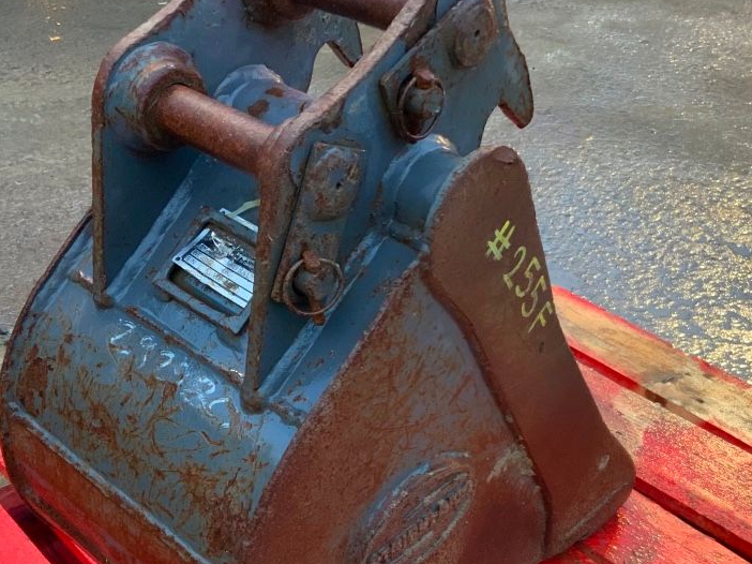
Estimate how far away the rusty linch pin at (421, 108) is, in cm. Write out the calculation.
Endpoints: (428, 69), (407, 140)
Actual size: about 4.6 cm
Size in pixels = sqrt((428 - 407)^2 + (140 - 69)^2) = 74 px
Focal length: about 1080 px
Depth = focal length * actual size / size in pixels = 1080 * 4.6 / 74 = 67.1 cm
